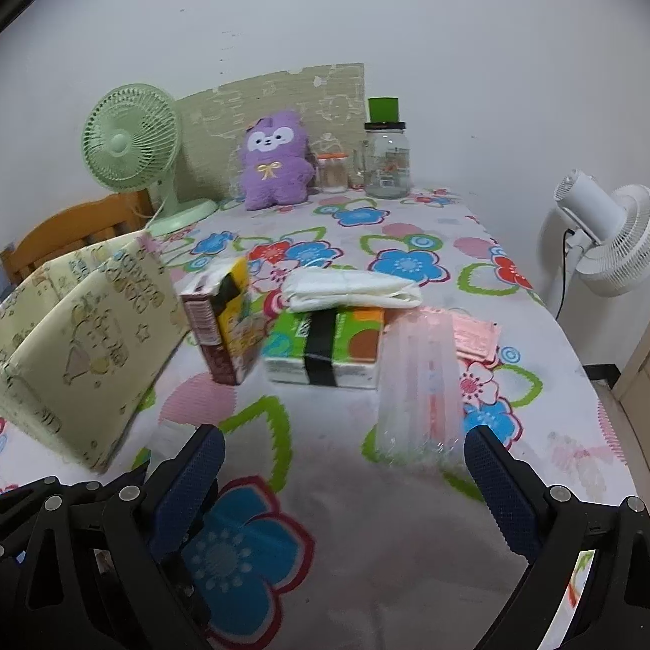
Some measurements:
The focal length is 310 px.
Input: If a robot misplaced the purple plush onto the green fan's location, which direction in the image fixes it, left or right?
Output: right
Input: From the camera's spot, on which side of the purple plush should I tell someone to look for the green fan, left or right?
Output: left
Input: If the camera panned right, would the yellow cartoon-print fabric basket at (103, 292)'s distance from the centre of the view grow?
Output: yes
